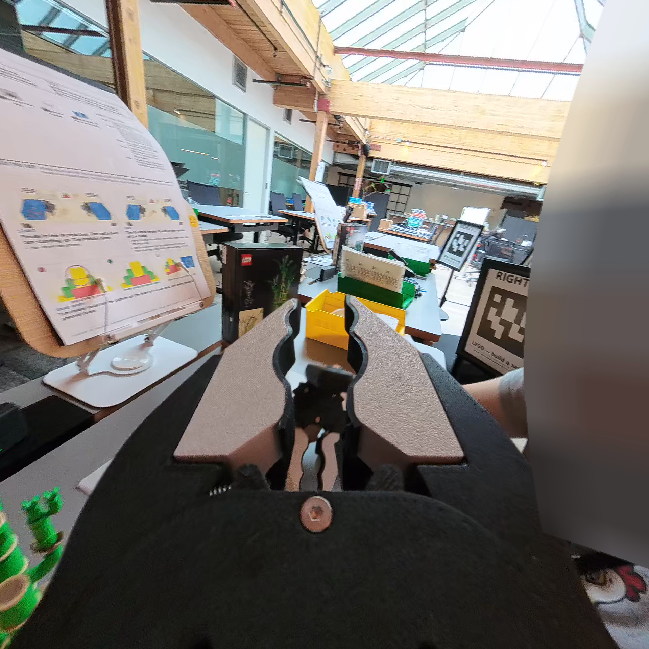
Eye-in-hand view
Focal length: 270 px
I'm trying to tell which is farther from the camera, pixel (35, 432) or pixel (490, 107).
pixel (490, 107)
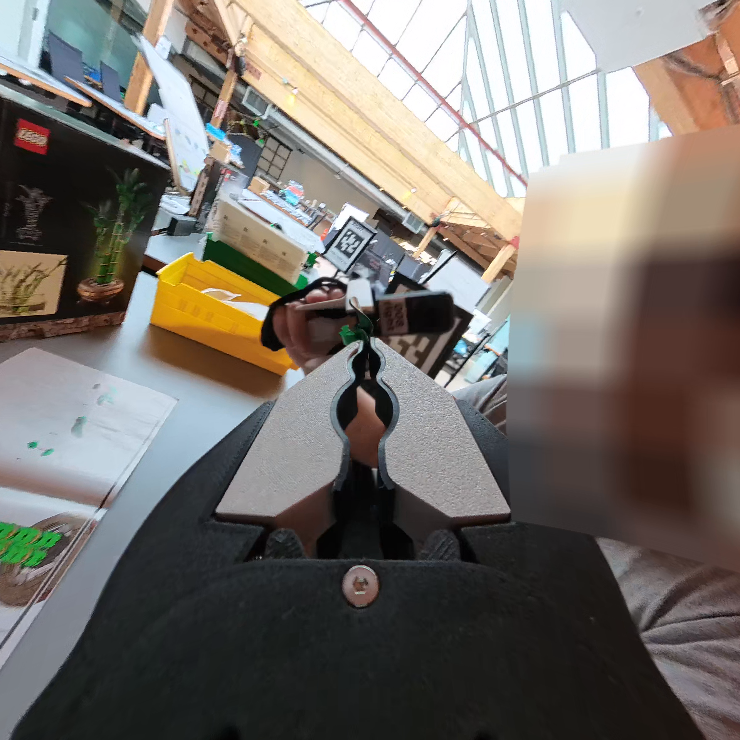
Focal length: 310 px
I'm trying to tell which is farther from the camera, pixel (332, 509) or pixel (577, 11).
pixel (577, 11)
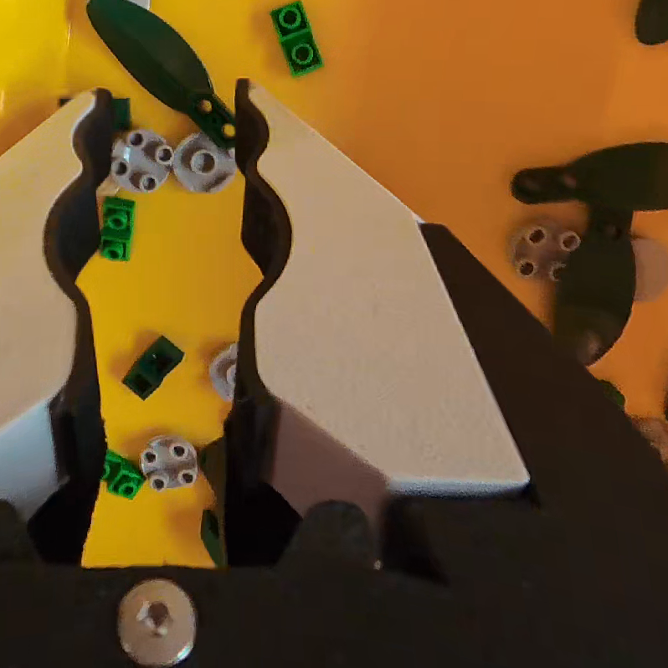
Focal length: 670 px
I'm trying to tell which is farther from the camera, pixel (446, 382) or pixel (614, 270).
pixel (614, 270)
